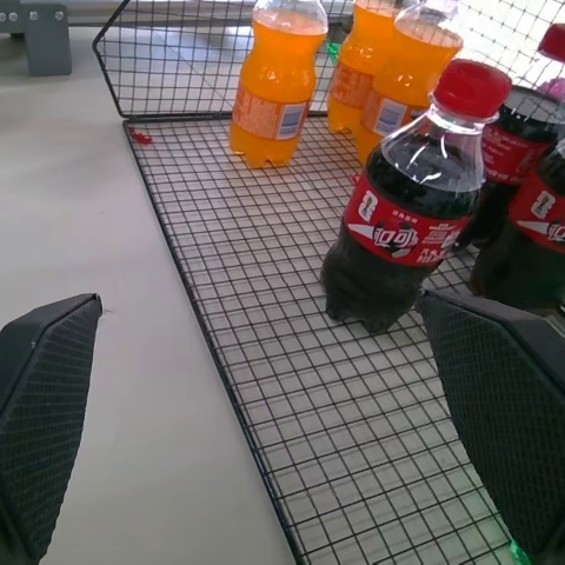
Q: For a two-finger grasp, how wide is the cola bottle at pixel (413, 200)? Report lengths in inches.
A: 2.4 inches.
Q: What is the depth value of the cola bottle at pixel (413, 200)? Report lengths in inches.
A: 9.4 inches.
Q: How long is the cola bottle at pixel (413, 200) in reality? Report lengths in inches.
A: 6.0 inches.
